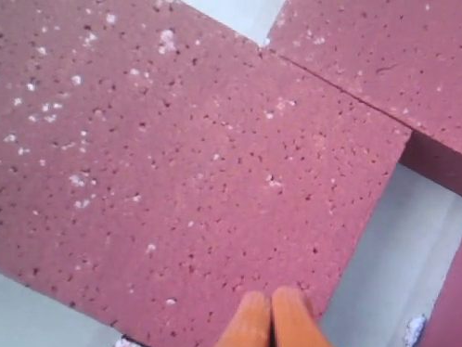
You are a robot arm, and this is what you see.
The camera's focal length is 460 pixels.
The TCP must translate sideways to align with the speckled brick at (173, 171), by 4 centimeters to the left.
Moving straight along its axis, the tool tip reaches the level of the speckled brick at (173, 171) after 6 centimeters.
In the camera picture, the jaws need to travel toward the speckled brick at (173, 171) by going up.
